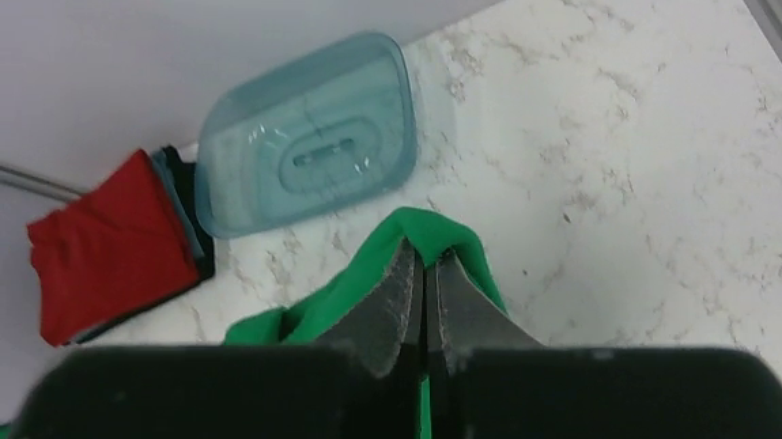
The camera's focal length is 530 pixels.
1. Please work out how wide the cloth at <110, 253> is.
Somewhere near 9 inches.
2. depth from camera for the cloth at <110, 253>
The depth is 30 inches.
